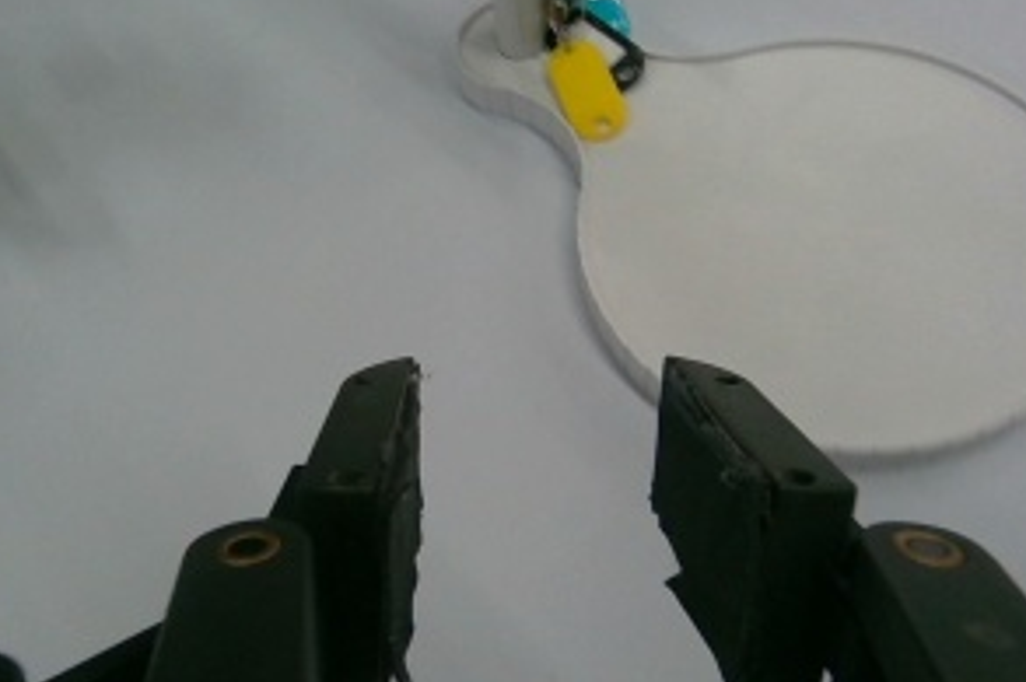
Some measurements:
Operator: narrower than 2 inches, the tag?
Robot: Yes.
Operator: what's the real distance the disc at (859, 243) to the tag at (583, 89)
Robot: 4.6 inches.
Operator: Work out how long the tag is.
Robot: 1.6 inches.
